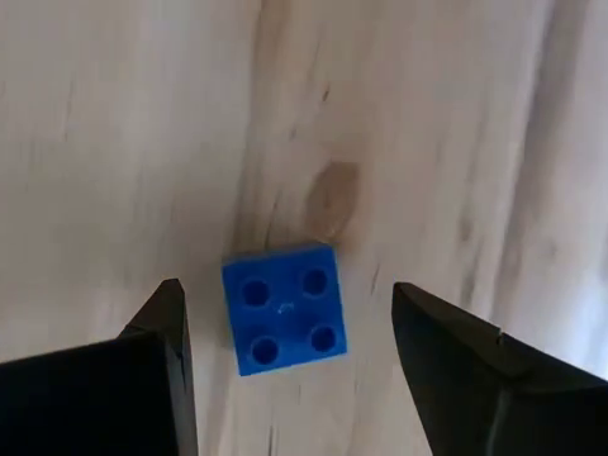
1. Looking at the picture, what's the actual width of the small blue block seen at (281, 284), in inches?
1.2 inches
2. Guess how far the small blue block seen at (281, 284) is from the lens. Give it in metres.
0.112 metres
